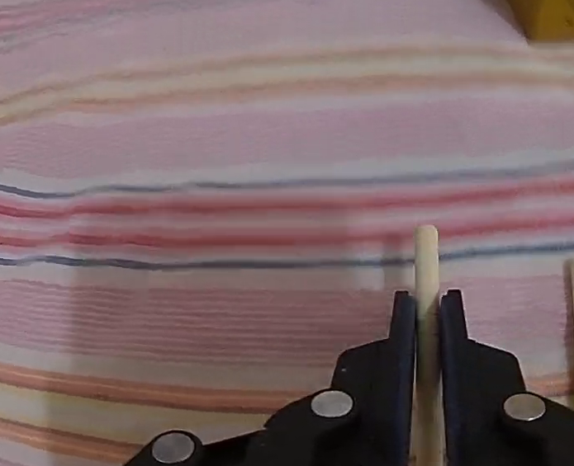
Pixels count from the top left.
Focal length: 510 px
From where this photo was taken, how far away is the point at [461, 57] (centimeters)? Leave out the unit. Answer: 19.3
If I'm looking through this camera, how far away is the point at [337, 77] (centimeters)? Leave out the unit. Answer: 19.9
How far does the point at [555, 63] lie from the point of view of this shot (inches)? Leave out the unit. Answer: 7.2
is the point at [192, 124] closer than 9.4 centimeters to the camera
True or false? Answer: false
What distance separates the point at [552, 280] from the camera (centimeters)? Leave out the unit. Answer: 13.9
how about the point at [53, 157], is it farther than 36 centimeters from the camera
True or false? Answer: false
